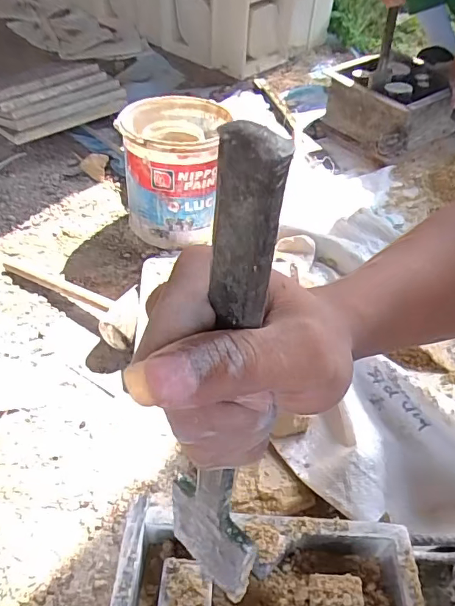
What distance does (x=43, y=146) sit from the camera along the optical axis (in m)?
0.990

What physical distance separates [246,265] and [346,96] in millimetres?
1066

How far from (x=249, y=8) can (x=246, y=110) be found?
21.9 cm

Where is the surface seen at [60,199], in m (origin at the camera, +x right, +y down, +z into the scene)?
(-0.311, -0.193, 0.887)

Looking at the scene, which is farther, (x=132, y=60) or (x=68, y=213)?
(x=132, y=60)

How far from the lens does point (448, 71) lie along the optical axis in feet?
3.566

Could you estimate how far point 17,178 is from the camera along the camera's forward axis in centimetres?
92.1

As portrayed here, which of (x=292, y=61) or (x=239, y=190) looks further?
(x=292, y=61)

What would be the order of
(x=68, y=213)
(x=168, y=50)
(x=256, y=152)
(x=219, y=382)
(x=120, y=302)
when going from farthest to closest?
(x=168, y=50)
(x=68, y=213)
(x=120, y=302)
(x=219, y=382)
(x=256, y=152)

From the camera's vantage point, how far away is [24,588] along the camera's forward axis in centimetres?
46.1

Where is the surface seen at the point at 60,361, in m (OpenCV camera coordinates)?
(-0.228, 0.079, 0.648)

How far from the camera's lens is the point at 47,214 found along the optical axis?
85.5 centimetres

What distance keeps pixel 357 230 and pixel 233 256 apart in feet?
2.475

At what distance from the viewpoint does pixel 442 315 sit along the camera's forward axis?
0.978 feet

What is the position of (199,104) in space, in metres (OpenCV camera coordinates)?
(-0.047, -0.327, 0.784)

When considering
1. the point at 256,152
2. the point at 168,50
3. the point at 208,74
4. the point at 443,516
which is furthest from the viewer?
the point at 168,50

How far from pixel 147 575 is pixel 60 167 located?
2.602ft

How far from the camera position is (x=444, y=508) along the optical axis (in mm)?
523

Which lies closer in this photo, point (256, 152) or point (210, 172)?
point (256, 152)

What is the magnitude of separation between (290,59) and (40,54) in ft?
2.267

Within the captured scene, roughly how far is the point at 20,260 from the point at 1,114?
1.167ft

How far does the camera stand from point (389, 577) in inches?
15.39

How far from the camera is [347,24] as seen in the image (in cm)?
154.1
